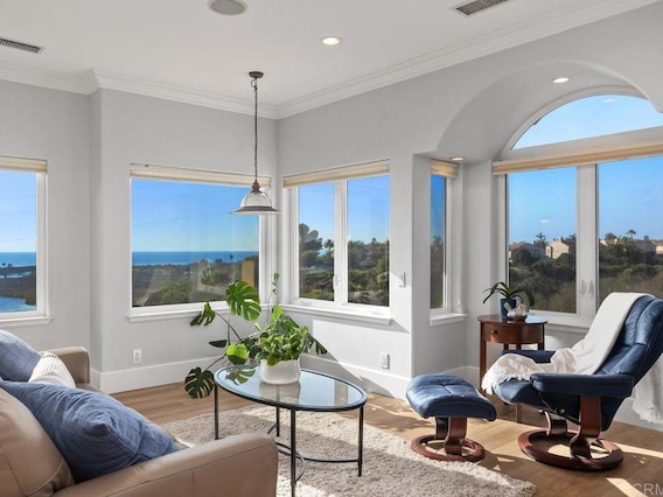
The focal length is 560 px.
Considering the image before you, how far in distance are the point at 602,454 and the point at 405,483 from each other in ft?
4.27

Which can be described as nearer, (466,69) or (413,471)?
(413,471)

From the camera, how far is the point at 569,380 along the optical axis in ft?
10.3

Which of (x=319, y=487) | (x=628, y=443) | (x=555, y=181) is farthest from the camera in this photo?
(x=555, y=181)

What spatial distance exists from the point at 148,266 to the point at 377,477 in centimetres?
308

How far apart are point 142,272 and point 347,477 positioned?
2971 millimetres

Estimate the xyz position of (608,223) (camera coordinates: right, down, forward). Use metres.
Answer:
(2.08, -0.19, 4.27)

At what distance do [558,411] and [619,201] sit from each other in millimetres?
1793

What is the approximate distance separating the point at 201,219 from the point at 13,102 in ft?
6.20

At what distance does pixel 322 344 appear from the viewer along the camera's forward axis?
5.39m

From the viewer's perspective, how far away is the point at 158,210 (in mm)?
5200

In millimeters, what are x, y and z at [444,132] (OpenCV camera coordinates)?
(870, -899, 4348)

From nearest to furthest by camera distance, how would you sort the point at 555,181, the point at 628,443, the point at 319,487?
the point at 319,487, the point at 628,443, the point at 555,181

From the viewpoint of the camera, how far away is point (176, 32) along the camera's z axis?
3.77m

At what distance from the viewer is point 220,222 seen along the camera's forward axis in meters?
5.63

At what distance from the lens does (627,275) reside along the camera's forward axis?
4.17 metres

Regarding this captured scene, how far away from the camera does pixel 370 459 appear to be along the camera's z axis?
3284 millimetres

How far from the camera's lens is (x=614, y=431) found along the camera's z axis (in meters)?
3.87

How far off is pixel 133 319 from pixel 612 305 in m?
3.77

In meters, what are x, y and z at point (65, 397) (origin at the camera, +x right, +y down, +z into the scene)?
(-0.77, 0.43, 1.60)

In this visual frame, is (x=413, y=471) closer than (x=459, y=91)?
Yes

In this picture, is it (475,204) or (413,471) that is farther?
(475,204)

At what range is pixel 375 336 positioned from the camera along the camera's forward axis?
4892 mm
